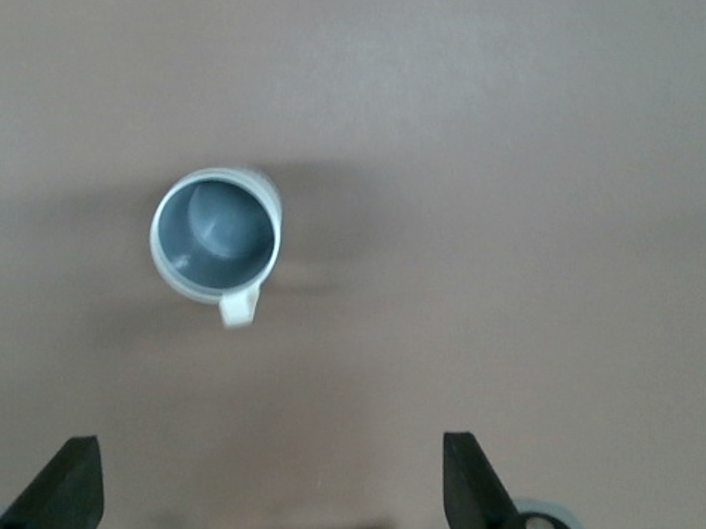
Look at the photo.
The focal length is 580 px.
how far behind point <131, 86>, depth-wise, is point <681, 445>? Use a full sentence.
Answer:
Along the optical axis, point <681, 445> is offset behind point <131, 86> by 0.099 metres.
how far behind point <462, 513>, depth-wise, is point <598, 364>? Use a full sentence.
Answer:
Along the optical axis, point <598, 364> is offset behind point <462, 513> by 0.370 metres.
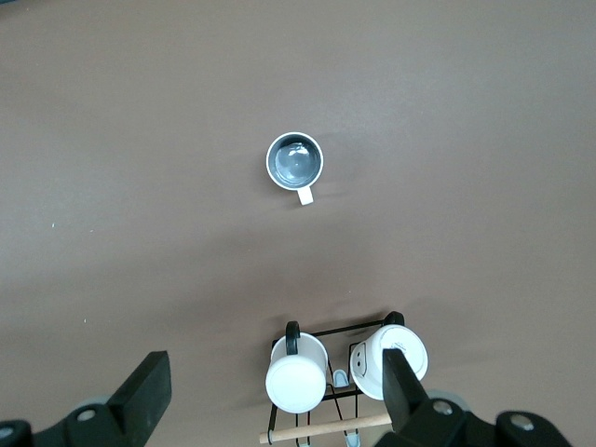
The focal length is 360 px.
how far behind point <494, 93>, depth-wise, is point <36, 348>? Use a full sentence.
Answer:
Along the optical axis, point <36, 348> is offset behind point <494, 93> by 0.102 metres.
